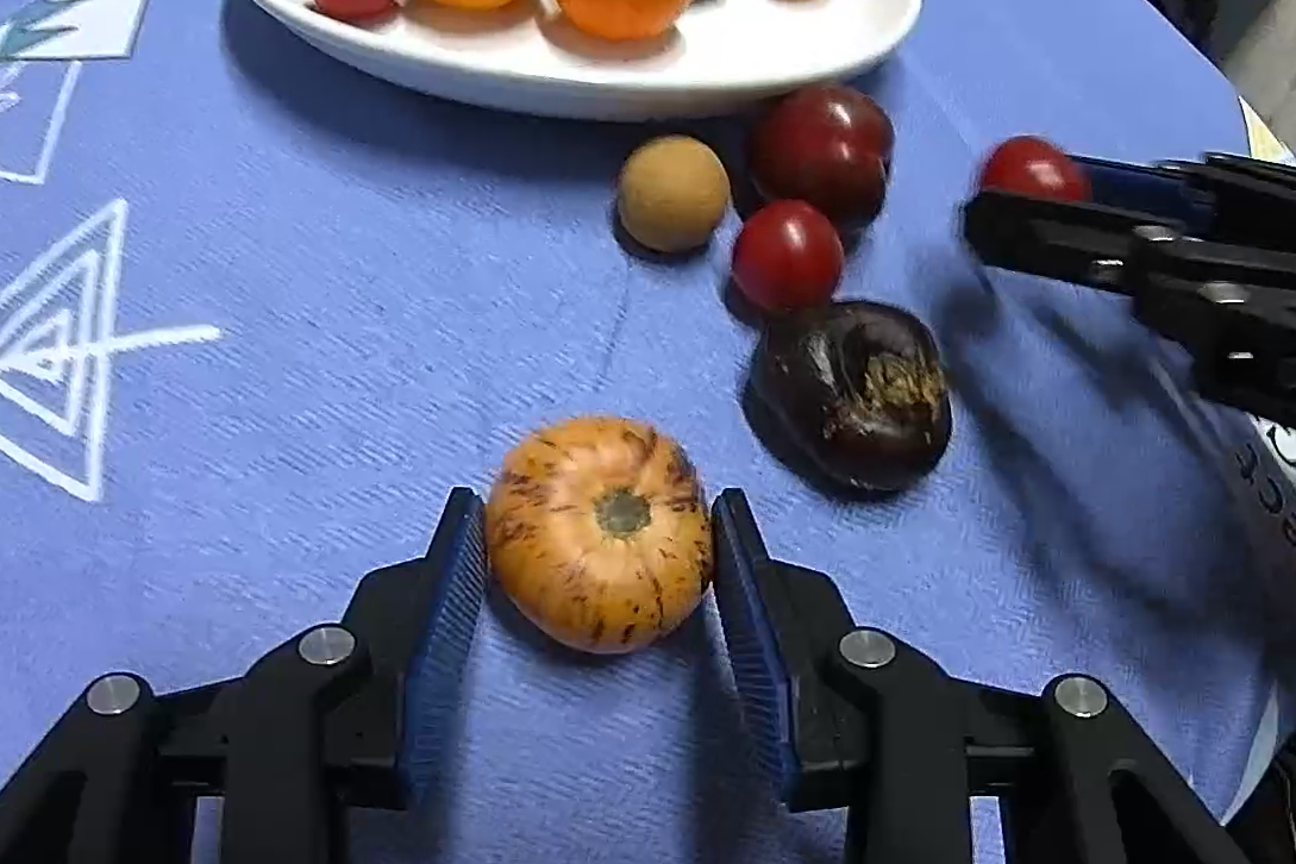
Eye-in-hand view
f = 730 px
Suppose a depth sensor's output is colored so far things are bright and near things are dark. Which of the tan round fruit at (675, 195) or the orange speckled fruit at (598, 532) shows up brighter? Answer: the tan round fruit
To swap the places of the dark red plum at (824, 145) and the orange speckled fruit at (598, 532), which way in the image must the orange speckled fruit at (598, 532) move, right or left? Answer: right
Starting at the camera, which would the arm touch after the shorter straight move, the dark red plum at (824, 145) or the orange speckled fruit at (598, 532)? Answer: the orange speckled fruit
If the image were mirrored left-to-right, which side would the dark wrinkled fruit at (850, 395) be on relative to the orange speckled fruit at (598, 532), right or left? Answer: left
